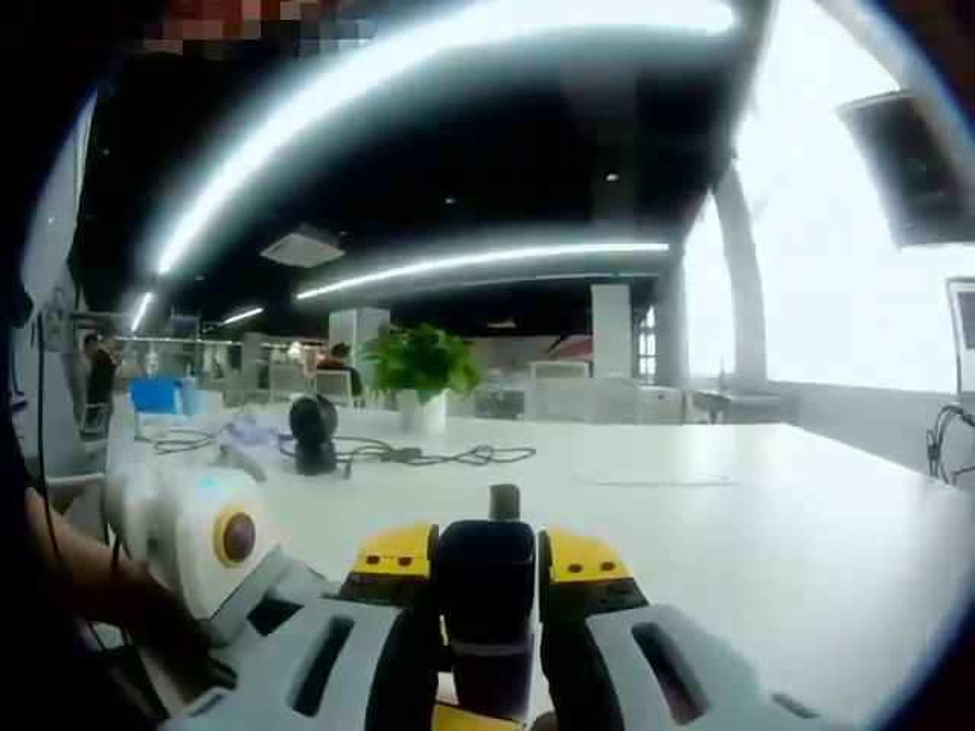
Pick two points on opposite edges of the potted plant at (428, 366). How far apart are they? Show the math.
True size ≈ 24.6 cm
Opposite edges: (393, 395), (461, 341)
Size in the image = √((461 − 393)² + (395 − 341)²) = 87 px
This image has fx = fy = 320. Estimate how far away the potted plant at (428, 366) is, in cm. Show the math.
Depth = focal length × true size ÷ size in the image = 320 × 24.6 ÷ 87 = 90.5 cm
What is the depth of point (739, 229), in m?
1.862
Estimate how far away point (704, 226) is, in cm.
266.5
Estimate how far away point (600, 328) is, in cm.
498.4
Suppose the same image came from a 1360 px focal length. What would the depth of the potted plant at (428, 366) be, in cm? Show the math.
Depth = focal length × true size ÷ size in the image = 1360 × 24.6 ÷ 87 = 384.6 cm
